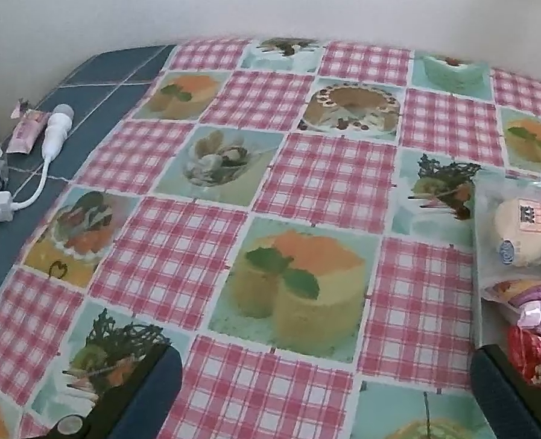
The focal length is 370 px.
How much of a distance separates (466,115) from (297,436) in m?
0.40

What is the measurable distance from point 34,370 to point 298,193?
29.7 cm

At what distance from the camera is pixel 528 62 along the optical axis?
429mm

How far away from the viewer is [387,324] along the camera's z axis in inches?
9.92

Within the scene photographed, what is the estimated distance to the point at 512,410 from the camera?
2.68 inches

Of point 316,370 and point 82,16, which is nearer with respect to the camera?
point 316,370

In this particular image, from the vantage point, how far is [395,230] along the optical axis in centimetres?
30.5

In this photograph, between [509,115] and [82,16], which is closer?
[509,115]

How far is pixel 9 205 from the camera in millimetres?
386

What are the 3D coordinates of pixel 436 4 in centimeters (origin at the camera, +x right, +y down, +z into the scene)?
(22.8, -32.2, 43.5)

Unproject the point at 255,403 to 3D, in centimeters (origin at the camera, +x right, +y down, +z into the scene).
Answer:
(-1.3, 12.3, 22.9)

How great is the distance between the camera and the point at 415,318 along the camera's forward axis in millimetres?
251

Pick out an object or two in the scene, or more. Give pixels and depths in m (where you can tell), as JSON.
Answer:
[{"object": "white cable plug", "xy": [54, 130]}, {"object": "tablecloth", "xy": [325, 187], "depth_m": 0.349}]

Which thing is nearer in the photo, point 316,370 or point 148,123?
point 316,370

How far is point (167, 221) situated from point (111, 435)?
0.959 ft

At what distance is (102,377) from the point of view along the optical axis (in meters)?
0.25

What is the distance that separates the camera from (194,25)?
0.60 meters

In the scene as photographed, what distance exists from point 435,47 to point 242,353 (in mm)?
500
